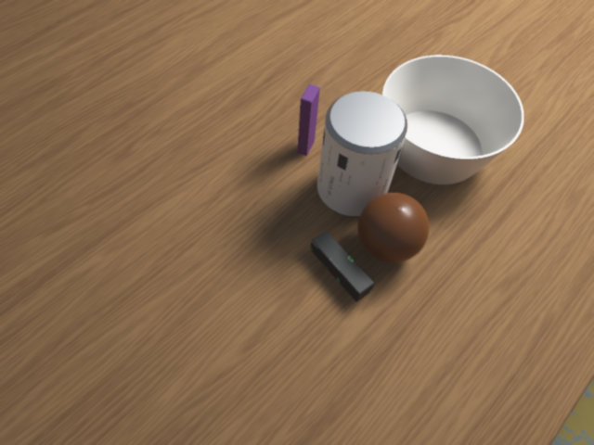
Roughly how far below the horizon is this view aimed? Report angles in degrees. 58 deg
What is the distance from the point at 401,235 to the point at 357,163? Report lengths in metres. 0.074 m
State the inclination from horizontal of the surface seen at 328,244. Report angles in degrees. 0 deg
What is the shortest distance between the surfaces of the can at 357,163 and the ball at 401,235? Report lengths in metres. 0.004 m
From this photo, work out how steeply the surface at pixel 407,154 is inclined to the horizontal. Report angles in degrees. 75 deg
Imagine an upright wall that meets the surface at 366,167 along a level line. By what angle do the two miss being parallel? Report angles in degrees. 0 deg
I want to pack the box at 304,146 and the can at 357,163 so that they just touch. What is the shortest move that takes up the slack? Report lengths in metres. 0.027 m
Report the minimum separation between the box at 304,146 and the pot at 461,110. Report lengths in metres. 0.065 m
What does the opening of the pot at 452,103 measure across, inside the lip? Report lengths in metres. 0.141 m
